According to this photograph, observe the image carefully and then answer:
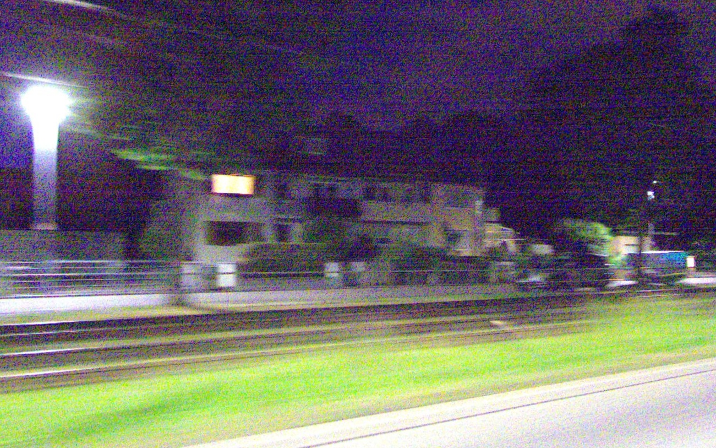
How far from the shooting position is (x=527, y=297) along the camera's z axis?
15.0 m

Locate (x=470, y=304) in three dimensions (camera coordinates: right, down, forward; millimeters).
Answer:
(2853, 1966, 13757)

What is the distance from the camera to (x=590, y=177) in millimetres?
22951

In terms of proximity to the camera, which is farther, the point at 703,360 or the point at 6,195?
the point at 6,195

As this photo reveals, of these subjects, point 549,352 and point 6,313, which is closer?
point 549,352

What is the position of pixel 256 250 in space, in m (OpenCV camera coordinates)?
(-4.11, 1.03, 21.92)

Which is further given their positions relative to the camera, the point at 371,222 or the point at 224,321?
the point at 371,222

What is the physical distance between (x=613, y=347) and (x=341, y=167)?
26573mm

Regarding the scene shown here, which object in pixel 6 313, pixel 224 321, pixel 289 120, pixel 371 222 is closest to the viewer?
pixel 224 321

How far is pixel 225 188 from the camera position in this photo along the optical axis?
30.4 m

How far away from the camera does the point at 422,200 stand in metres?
35.6

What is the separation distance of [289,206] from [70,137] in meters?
45.5

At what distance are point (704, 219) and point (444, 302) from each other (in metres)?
53.1

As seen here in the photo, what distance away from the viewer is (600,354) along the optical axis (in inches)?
270

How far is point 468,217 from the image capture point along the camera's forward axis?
124ft

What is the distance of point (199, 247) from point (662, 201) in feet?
75.2

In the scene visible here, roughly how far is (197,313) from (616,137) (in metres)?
18.7

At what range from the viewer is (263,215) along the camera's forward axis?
3115 centimetres

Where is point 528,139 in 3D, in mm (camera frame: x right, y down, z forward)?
(16908, -8028, 54158)

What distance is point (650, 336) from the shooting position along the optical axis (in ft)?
24.8

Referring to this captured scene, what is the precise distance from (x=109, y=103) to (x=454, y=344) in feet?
33.2

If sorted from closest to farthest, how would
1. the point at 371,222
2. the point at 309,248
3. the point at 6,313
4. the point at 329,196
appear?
1. the point at 6,313
2. the point at 309,248
3. the point at 329,196
4. the point at 371,222

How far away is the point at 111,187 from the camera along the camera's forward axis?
6573 centimetres
